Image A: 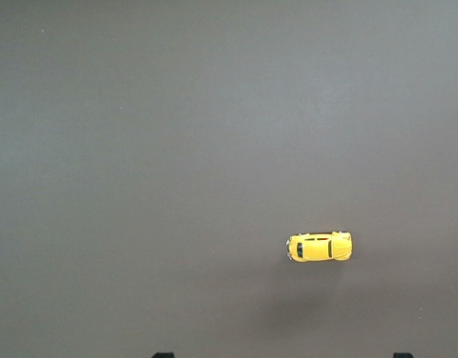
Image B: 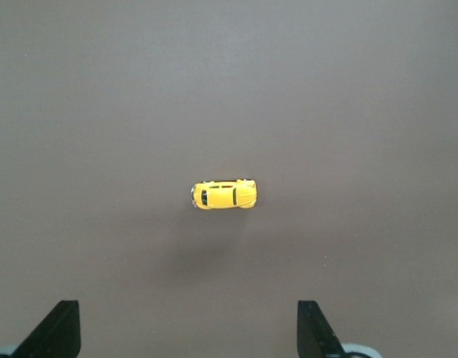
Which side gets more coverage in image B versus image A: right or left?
right
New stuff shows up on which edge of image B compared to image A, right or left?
right
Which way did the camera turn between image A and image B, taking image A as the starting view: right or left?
right
